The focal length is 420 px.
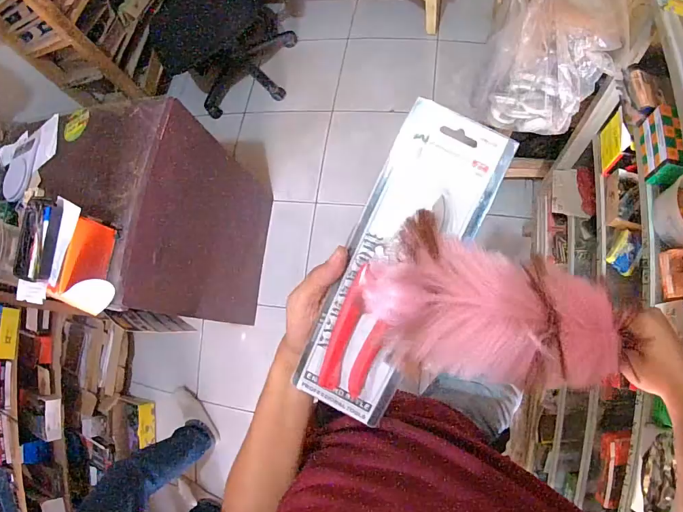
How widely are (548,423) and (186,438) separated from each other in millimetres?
1219

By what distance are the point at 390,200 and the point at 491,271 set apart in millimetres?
89

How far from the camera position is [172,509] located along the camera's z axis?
1.486 metres

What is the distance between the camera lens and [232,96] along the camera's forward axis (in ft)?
5.806

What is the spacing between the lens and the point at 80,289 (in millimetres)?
751

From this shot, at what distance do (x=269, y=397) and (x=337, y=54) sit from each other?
1.794m

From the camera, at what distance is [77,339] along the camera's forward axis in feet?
4.890

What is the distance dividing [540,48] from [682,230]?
389 mm

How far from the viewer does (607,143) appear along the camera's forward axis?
2.501 feet

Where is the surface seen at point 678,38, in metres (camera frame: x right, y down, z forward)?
(0.449, -0.317, 0.376)

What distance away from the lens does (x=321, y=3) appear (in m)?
1.851

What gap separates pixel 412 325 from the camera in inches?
10.13

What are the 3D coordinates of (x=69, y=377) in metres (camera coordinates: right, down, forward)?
(-1.206, 0.497, 1.468)

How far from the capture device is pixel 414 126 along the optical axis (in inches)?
11.38

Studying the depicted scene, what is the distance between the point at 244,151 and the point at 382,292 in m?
1.626

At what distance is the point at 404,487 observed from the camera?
278mm

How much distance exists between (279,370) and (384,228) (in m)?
0.162

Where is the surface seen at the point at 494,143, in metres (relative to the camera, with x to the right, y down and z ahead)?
(0.108, -0.083, 0.280)
